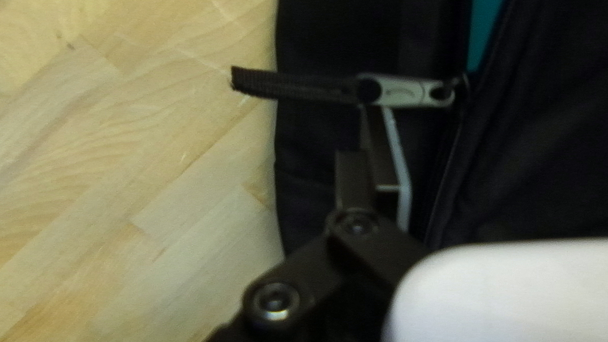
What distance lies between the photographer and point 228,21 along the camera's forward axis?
0.862ft

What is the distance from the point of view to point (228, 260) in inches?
12.82

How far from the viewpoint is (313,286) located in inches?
3.94

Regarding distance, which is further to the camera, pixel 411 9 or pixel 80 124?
pixel 80 124

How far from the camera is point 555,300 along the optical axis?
7.2cm

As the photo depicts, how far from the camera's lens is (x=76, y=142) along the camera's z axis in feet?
0.875

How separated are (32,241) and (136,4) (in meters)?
0.133

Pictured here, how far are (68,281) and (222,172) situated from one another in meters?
0.100

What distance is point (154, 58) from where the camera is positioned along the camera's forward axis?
0.260 meters

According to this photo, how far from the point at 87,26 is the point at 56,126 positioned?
0.051 meters

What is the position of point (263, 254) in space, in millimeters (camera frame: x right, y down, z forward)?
(-24, 50, 332)

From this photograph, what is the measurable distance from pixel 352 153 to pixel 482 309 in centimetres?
6.7

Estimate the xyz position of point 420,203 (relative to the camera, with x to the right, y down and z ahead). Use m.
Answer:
(0.058, 0.016, 0.269)

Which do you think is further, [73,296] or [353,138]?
[73,296]

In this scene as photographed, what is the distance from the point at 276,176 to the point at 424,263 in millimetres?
224

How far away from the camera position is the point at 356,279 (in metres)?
0.102

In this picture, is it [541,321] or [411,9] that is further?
[411,9]

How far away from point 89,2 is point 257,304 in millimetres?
196

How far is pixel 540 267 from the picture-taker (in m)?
0.077

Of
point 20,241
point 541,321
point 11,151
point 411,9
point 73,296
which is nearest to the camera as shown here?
point 541,321

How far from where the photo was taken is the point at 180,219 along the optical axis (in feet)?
0.996

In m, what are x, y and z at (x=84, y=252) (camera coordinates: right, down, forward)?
(-0.116, 0.042, 0.295)

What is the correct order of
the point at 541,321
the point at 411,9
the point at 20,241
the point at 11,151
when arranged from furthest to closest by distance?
the point at 20,241 → the point at 11,151 → the point at 411,9 → the point at 541,321
